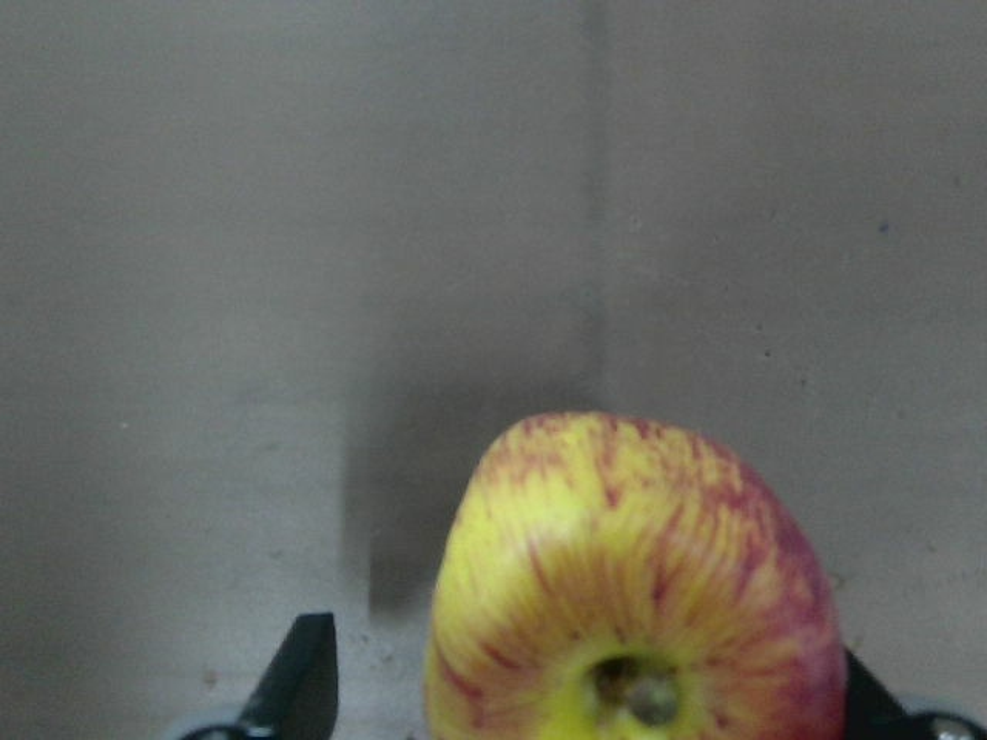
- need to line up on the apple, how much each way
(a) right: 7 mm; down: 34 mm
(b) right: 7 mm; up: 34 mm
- (b) right: 7 mm; up: 34 mm
